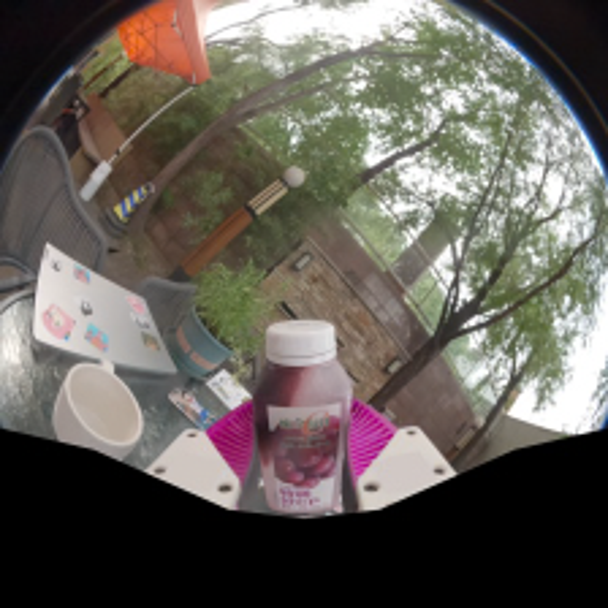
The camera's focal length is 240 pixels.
Estimate depth: the brick wall at <340, 286>. I need it in meters. Answer in a sentence.
I'd estimate 3.31 metres.
From the brick wall at <340, 286>, how far is point <128, 204>? I need it in meters. Answer in a sentence.
That's roughly 3.05 metres.
How far does the camera sit from point <408, 356>? I need it in meters. Answer in a sentence.
It's 3.60 metres away.
Point <180, 397> to point <408, 356>, how far? I need it in meters. Tell me briefly.
Around 3.83 metres.
